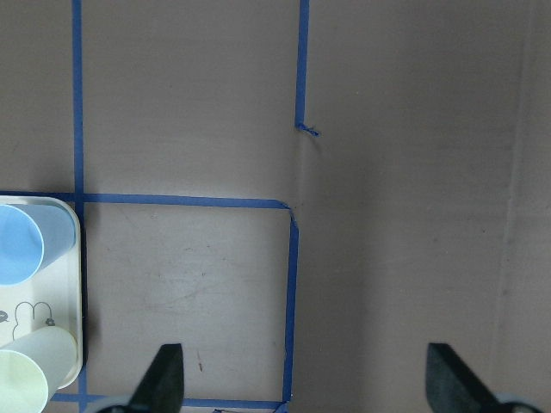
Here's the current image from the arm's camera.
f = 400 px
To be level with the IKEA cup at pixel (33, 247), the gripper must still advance 0.278 m.
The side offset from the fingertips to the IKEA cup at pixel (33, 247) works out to 0.285 m to the left.
